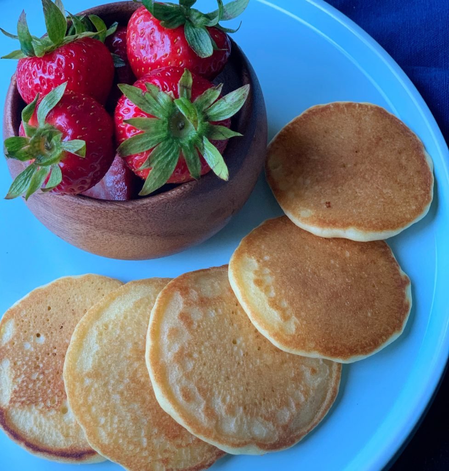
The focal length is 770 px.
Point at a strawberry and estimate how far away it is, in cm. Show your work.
Pixel: (175, 126)
Edge pixels: (117, 152), (247, 94)
Span in pixels = √((247 - 117)² + (152 - 94)²) = 142 px
Actual span ≈ 4.8 cm
Depth = focal length · actual span / span in pixels = 770 · 4.8 / 142 = 26.0 cm
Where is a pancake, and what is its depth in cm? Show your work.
Pixel: (231, 370)
Edge pixels: (155, 305), (306, 433)
Span in pixels = √((306 - 155)² + (433 - 305)²) = 198 px
Actual span ≈ 8.2 cm
Depth = focal length · actual span / span in pixels = 770 · 8.2 / 198 = 31.9 cm
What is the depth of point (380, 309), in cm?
33.1
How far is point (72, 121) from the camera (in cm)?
25.6
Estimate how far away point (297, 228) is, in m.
0.347
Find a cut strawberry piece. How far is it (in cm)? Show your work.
Pixel: (116, 183)
Edge pixels: (84, 195), (134, 175)
Span in pixels = √((134 - 84)² + (195 - 175)²) = 54 px
Actual span ≈ 2.0 cm
Depth = focal length · actual span / span in pixels = 770 · 2.0 / 54 = 28.5 cm
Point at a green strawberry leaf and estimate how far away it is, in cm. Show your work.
Pixel: (161, 166)
Edge pixels: (147, 194), (172, 142)
Span in pixels = √((172 - 147)² + (194 - 142)²) = 58 px
Actual span ≈ 1.9 cm
Depth = focal length · actual span / span in pixels = 770 · 1.9 / 58 = 25.2 cm
